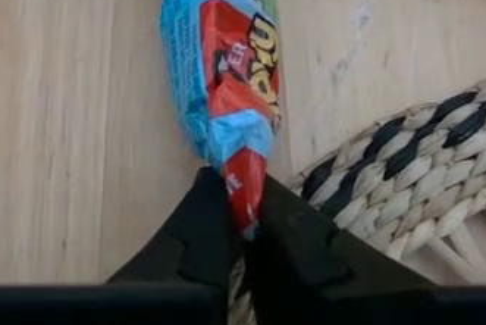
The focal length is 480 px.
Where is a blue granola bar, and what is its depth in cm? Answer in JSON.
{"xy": [218, 59], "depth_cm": 9.6}
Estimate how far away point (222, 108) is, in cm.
9.4
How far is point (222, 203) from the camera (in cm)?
8.5
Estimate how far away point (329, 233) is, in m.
0.072
